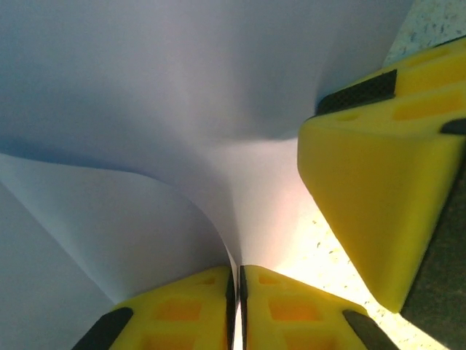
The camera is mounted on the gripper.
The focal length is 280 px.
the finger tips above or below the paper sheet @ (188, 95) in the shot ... below
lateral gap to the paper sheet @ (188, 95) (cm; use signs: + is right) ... -1.2
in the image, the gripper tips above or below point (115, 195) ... below
